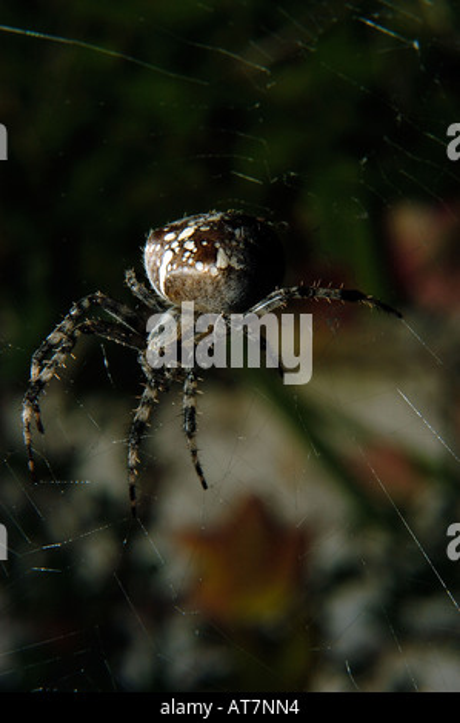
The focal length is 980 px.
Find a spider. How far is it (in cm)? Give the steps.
Pixel: (174, 279)
Edges: (23, 429), (276, 239)
Size in the image = √((276 - 23)² + (429 - 239)²) = 316 px
Physical size ≈ 2.1 cm
Depth = focal length × physical size / size in the image = 980 × 2.1 / 316 = 6.5 cm
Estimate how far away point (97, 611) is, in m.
0.075
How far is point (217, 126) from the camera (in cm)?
8.6
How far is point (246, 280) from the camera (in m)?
0.065
